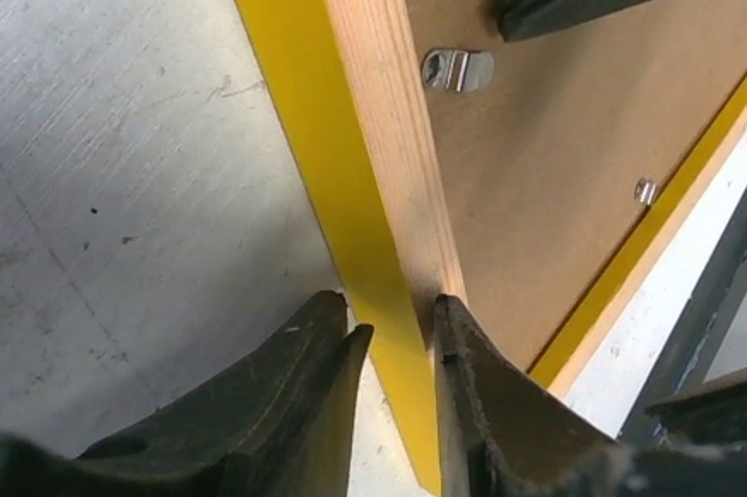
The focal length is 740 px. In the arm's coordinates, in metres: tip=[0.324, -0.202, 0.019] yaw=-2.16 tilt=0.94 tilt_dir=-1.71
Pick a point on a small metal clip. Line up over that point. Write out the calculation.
Small metal clip: pixel (457, 69)
Spot straight below the gripper: (389, 308)
Offset right in the picture ≈ 0.022 m
Offset up in the picture ≈ 0.044 m
Picture right, in the arm's axes = (cos(yaw), sin(yaw)) = (cos(-2.16), sin(-2.16)) = (-0.556, -0.831)
Picture up, in the arm's axes = (-sin(yaw), cos(yaw)) = (0.831, -0.556)
Move = offset right · picture right + offset up · picture up = 0.022 · (-0.556, -0.831) + 0.044 · (0.831, -0.556) = (0.024, -0.043) m
New position = tip + move = (0.324, -0.202) + (0.024, -0.043) = (0.348, -0.245) m
Length of the move = √(0.024² + (-0.043)²) = 0.049 m
Already lined up (within 0.02 m)? 0.049 ≥ 0.02, so no
